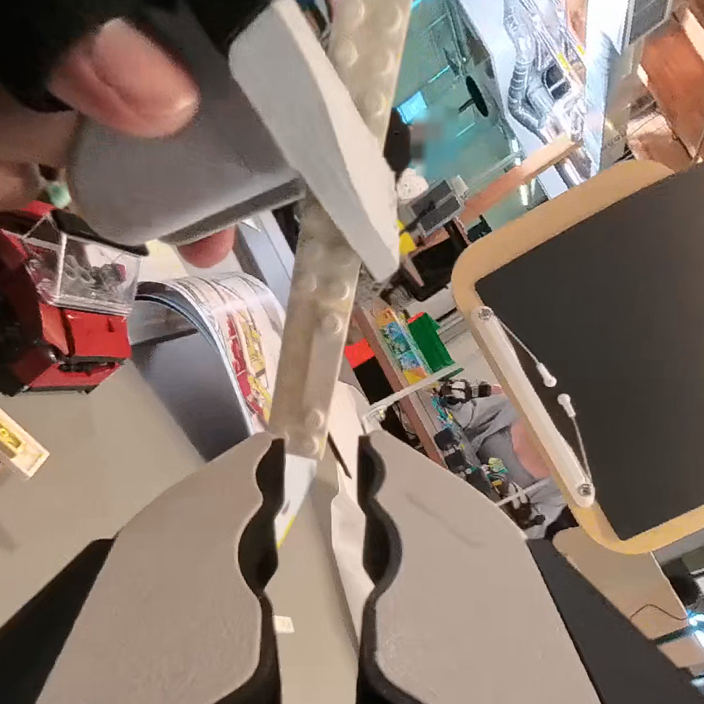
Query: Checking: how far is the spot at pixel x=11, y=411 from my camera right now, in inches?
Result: Approximately 8.5 inches.
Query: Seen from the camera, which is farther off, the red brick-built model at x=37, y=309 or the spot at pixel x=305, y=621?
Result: Probably the spot at pixel x=305, y=621.
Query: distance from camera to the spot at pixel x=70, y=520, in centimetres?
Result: That's 20.8 centimetres.
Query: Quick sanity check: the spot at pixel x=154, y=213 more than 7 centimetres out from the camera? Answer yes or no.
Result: yes
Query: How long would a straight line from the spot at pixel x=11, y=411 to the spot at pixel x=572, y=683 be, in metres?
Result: It comes to 0.219 metres.
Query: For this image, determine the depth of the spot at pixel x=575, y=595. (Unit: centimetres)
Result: That's 8.0 centimetres.
